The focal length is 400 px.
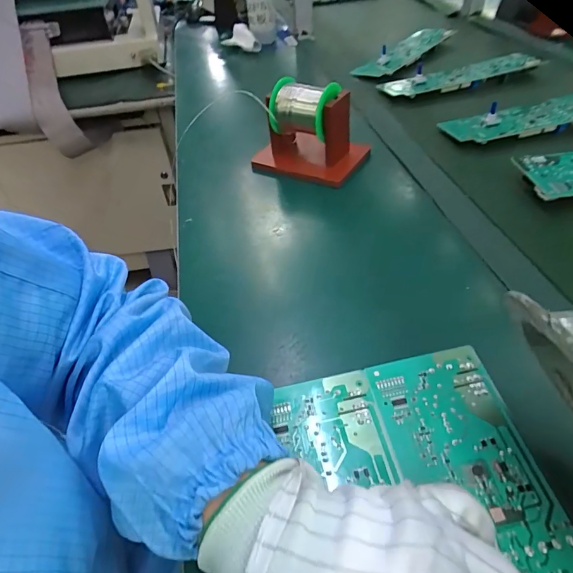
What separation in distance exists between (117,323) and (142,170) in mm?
1039

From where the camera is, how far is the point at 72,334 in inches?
10.14

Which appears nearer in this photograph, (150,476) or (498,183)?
(150,476)

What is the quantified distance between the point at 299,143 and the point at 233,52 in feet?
1.98

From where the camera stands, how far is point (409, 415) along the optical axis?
266mm

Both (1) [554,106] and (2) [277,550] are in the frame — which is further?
(1) [554,106]

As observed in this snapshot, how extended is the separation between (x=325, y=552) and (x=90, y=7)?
131.2 centimetres

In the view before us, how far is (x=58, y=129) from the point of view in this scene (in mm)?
982

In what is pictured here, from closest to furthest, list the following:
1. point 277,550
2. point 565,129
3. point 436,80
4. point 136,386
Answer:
point 277,550 → point 136,386 → point 565,129 → point 436,80

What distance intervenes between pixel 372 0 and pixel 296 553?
1.59 meters

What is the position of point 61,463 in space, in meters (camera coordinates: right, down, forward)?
(-0.106, 0.083, 0.189)

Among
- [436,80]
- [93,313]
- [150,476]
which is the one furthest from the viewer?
[436,80]

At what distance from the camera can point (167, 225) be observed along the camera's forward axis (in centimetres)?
126.7

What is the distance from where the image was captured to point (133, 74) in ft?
3.58

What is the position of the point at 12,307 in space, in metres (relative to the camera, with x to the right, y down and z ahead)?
(-0.151, 0.011, 0.223)

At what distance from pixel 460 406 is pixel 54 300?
10.55 inches

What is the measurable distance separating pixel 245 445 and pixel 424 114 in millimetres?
632

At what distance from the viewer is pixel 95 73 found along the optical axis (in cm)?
109.1

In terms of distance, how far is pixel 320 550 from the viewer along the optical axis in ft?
0.52

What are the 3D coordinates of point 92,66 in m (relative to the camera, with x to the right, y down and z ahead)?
(-0.524, -0.594, 1.091)

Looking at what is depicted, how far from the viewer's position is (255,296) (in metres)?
1.53

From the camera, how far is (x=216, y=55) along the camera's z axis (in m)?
1.06
